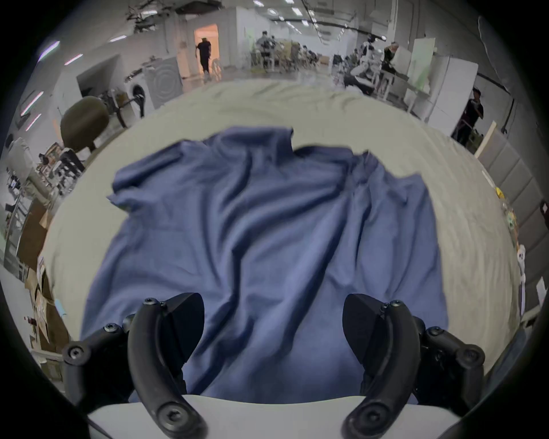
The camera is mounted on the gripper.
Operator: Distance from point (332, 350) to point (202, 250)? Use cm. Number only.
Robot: 15.0
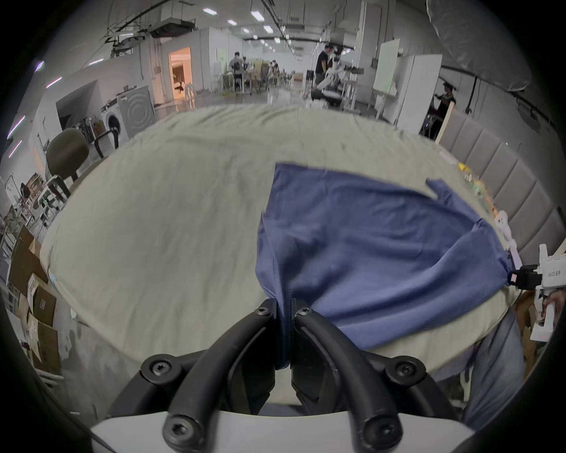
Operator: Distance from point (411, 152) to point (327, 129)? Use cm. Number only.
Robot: 37.6
